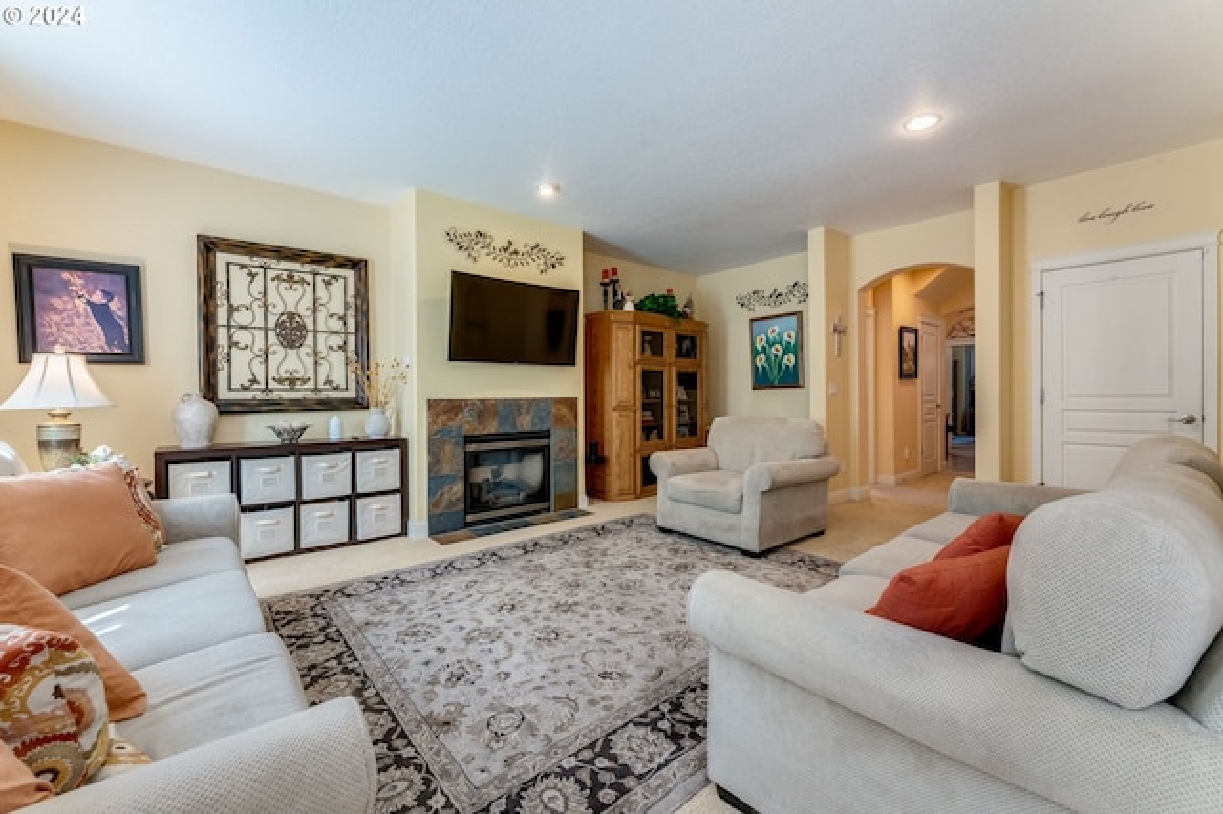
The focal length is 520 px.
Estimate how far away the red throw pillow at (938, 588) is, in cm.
110.7
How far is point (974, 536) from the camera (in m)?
1.361
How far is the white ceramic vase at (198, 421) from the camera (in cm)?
324.0
